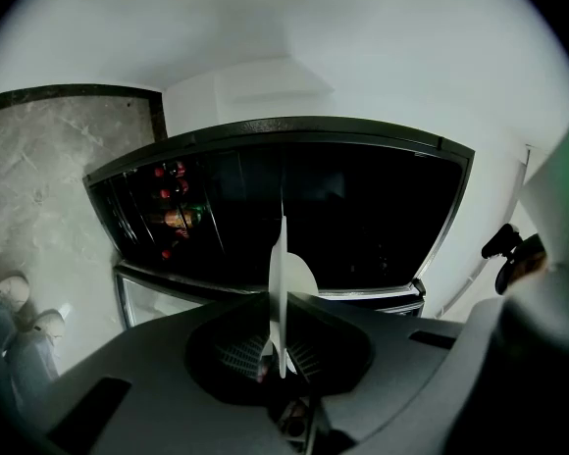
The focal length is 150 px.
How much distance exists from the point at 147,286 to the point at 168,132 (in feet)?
2.111

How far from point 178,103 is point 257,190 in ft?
1.751

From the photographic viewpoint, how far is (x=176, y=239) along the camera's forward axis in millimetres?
420

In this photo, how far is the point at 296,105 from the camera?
452 millimetres

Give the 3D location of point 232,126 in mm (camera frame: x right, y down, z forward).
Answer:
(-68, -133, 162)

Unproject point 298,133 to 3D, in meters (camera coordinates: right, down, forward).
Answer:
(0.019, -0.117, 0.164)

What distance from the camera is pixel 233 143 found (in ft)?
0.571

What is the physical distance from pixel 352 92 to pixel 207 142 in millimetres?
588

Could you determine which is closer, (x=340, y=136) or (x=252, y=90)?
(x=340, y=136)

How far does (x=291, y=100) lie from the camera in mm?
441

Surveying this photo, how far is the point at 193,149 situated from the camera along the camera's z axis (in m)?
0.178

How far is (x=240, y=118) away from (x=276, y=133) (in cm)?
46.3

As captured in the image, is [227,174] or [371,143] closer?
[371,143]

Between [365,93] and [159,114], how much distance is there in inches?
34.71

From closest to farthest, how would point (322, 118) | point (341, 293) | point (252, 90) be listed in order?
point (322, 118), point (341, 293), point (252, 90)

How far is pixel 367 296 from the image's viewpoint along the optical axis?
307mm

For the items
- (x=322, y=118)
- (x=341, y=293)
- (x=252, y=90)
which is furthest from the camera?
(x=252, y=90)

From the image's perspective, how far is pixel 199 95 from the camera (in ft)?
1.343

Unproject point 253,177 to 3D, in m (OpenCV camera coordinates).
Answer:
(-0.107, -0.173, 0.490)

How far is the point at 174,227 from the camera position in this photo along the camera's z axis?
417 millimetres

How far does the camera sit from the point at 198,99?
1.370ft

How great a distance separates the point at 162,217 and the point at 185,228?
9.3cm

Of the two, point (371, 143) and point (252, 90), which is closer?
point (371, 143)
